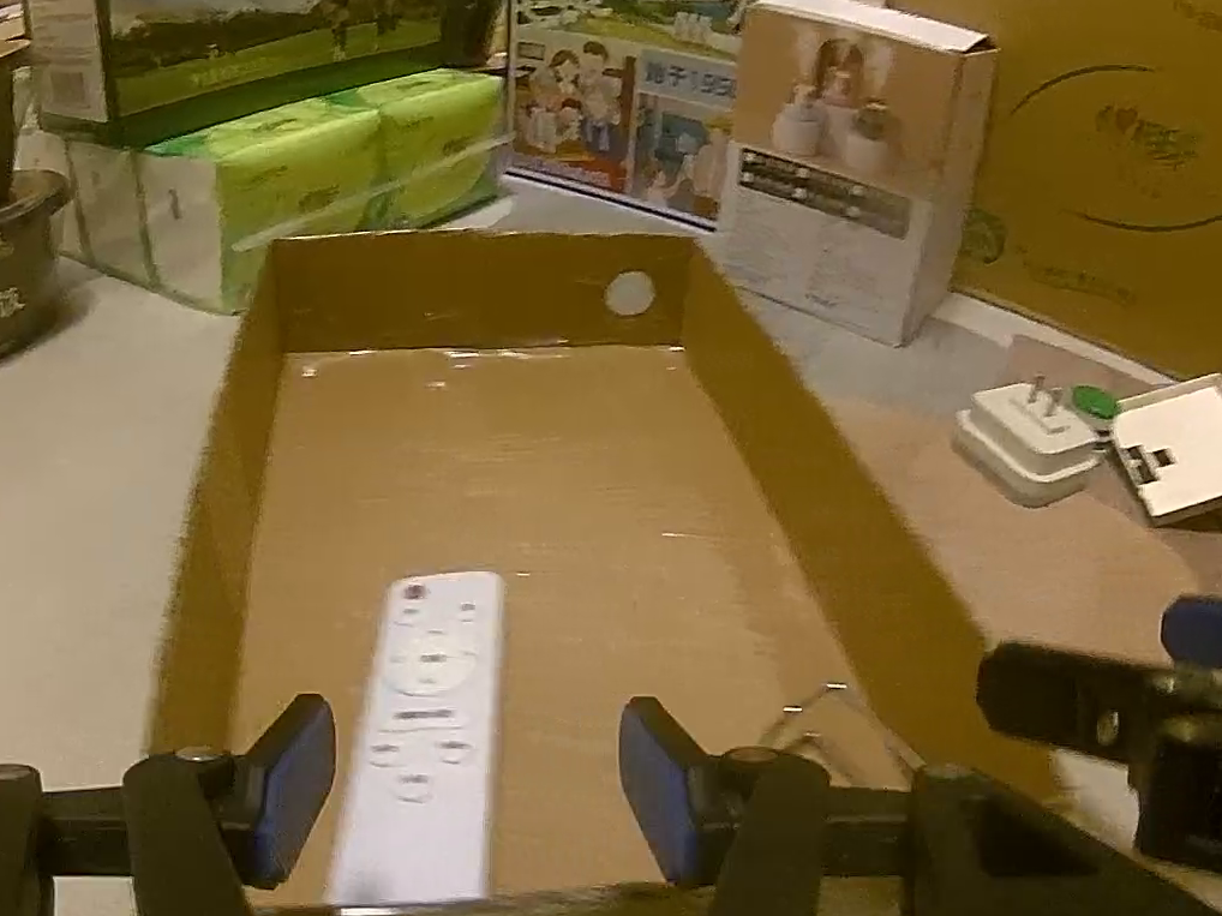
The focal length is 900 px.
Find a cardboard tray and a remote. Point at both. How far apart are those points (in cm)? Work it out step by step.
Cardboard tray: at (441, 399), depth: about 41.1 cm
Remote: at (414, 838), depth: about 21.7 cm
Offset across the image: about 13.2 cm
Depth offset = 41.1 - 21.7 = 19.4 cm
Distance = sqrt(offset across the image^2 + depth offset^2) = sqrt(13.2^2 + 19.4^2) = 23.5 cm
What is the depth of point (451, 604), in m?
0.293
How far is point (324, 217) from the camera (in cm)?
50.0
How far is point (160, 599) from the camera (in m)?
0.307
